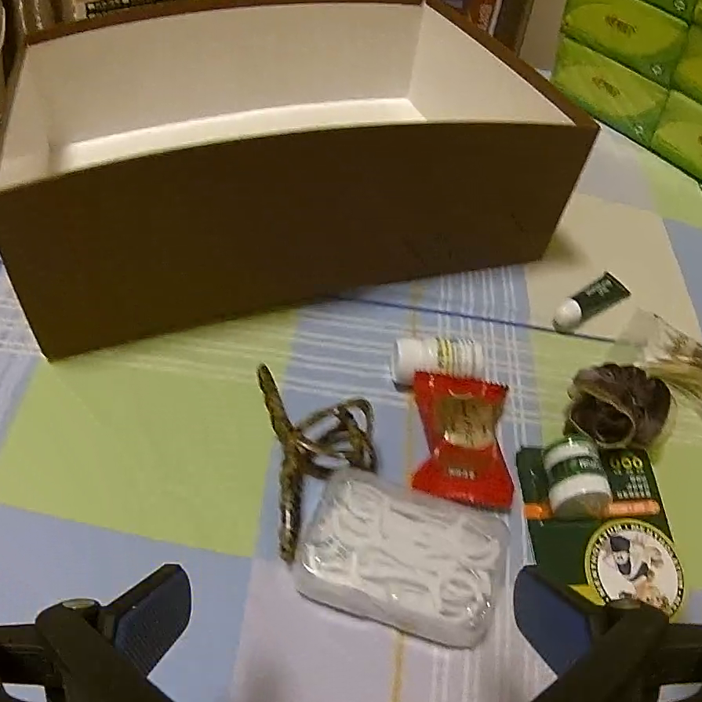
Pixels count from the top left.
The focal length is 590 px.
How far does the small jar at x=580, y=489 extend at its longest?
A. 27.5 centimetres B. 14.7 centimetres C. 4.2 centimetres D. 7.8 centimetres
C
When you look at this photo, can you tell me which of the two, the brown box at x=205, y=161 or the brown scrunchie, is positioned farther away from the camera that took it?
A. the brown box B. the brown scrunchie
B
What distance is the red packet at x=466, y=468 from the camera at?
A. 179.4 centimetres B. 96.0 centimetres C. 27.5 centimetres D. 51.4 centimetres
C
